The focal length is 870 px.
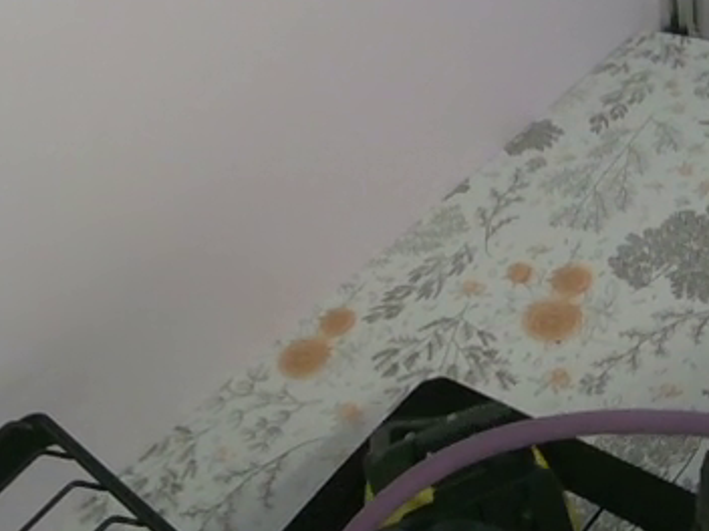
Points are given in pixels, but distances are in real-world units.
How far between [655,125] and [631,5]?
0.167m

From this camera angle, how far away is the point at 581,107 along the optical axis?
31.99 inches

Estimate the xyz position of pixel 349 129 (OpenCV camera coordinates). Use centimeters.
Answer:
(-0.5, -10.3, 65.5)

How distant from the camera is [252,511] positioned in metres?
0.571

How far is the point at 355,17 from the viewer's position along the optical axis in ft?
2.024

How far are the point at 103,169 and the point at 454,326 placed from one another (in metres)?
0.277

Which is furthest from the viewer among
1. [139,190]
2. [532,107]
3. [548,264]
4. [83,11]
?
[532,107]

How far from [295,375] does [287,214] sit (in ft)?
0.388

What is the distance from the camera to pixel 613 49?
86.5 cm

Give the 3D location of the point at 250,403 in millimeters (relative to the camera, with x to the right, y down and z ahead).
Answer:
(-77, 98, 641)

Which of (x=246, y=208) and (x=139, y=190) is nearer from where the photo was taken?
(x=139, y=190)

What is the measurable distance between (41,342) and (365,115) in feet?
0.949

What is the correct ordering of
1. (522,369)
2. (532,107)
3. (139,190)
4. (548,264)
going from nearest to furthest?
(139,190), (522,369), (548,264), (532,107)

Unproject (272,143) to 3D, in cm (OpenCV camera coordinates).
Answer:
(-5.8, -8.6, 60.7)

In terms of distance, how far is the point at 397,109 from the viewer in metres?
0.685

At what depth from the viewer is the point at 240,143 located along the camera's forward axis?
58.8 centimetres

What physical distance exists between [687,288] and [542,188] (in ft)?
0.524

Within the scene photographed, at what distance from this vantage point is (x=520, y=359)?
0.610m

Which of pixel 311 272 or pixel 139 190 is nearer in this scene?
pixel 139 190

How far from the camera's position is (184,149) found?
0.558 m

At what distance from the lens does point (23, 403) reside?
21.48 inches

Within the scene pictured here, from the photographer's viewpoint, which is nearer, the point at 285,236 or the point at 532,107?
the point at 285,236

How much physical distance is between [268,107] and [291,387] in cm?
20.3
